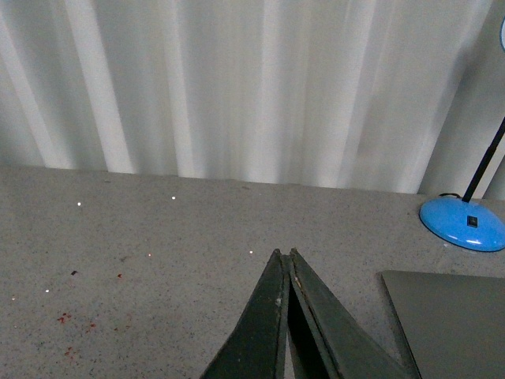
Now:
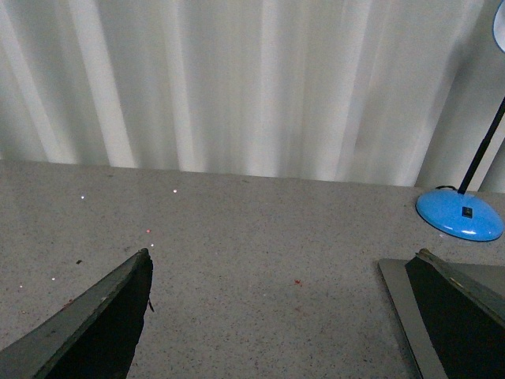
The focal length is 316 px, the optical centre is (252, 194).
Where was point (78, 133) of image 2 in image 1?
[75, 138]
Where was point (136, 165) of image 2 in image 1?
[134, 171]
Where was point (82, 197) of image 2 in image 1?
[78, 204]
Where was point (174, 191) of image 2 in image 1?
[173, 198]
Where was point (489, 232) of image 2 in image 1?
[494, 242]
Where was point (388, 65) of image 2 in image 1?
[392, 70]
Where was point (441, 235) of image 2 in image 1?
[445, 245]
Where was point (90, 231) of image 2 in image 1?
[86, 240]
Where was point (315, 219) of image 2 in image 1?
[316, 227]
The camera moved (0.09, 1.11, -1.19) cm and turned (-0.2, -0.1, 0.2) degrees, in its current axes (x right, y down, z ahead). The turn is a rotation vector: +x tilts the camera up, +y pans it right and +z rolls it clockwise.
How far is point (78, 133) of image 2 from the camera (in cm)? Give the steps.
In image 1: (75, 138)
Lens distortion: small
Without the rotation = (75, 138) rotated by (0.2, 0.1, -0.2) degrees = (75, 138)
Disparity in y = 138 - 133 = 5 px, too small to triangulate
Estimated depth ≈ 67.8 cm
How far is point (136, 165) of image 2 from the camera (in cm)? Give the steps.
In image 1: (134, 171)
Lens distortion: small
Without the rotation = (134, 171) rotated by (0.2, 0.1, -0.2) degrees = (135, 170)
Disparity in y = 170 - 165 = 5 px, too small to triangulate
Estimated depth ≈ 69.0 cm
